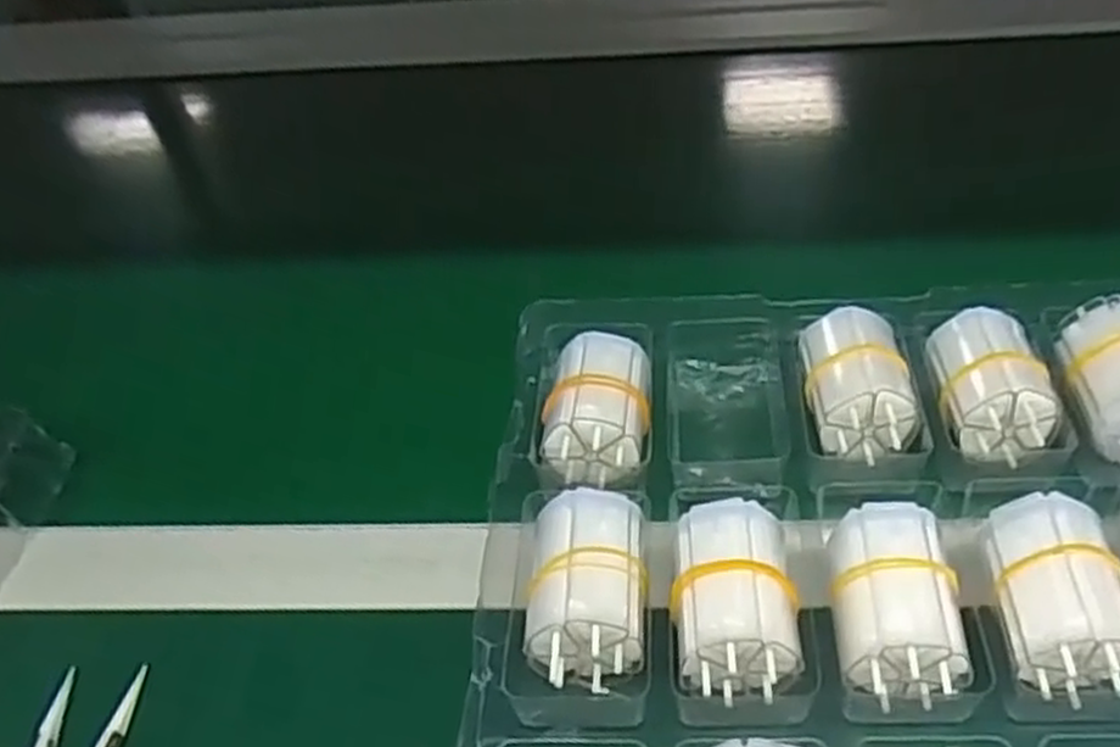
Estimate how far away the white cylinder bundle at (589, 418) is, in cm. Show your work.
Endpoints: (597, 330), (597, 488)
Real span ≈ 6.4 cm
Span in pixels = 488 - 330 = 158 px
Focal length ≈ 940 px
Distance from the camera = focal length * real span / span in pixels = 940 * 6.4 / 158 = 38.1 cm
